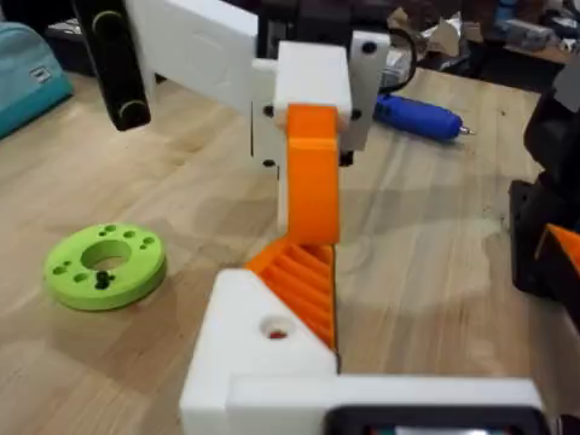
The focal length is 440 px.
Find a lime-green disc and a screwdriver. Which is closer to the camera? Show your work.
Lime-green disc: pixel (92, 285), depth ≈ 33.5 cm
Screwdriver: pixel (419, 119), depth ≈ 63.1 cm
Compare the depths: 33.5 < 63.1
Closer: lime-green disc
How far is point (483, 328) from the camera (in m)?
0.377
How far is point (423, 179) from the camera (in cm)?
55.9
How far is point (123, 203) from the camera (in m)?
0.448
